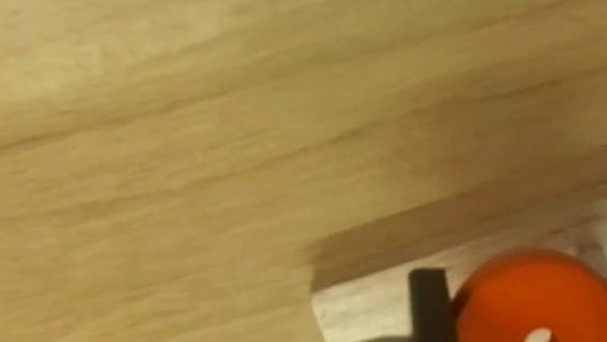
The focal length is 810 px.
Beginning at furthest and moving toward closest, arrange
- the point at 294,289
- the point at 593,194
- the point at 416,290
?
the point at 294,289
the point at 593,194
the point at 416,290

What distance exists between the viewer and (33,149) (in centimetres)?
20.7

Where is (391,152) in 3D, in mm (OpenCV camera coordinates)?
(22, -5, 197)

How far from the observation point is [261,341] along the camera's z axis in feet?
0.699

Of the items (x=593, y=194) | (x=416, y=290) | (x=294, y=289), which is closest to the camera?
(x=416, y=290)

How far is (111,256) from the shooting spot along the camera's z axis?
0.695 feet

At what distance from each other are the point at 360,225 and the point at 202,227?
0.130ft

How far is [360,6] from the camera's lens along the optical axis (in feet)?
0.620

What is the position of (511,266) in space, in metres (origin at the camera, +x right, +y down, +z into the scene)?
(0.042, 0.019, 0.158)

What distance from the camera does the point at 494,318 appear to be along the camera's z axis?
0.157 m

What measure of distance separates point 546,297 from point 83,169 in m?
0.116

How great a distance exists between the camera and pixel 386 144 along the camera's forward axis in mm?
196

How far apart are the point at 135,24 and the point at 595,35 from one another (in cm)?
10.6

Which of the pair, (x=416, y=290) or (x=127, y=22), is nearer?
(x=416, y=290)

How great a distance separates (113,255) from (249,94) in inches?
2.16

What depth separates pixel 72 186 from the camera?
208 millimetres

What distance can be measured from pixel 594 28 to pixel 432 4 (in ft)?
0.123

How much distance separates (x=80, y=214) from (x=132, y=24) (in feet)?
0.162

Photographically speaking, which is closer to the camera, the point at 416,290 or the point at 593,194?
the point at 416,290

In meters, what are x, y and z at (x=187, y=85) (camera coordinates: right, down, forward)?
(-0.027, -0.020, 0.198)

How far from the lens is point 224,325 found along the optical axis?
0.213 metres

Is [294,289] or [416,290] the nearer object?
[416,290]

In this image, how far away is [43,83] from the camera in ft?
0.664
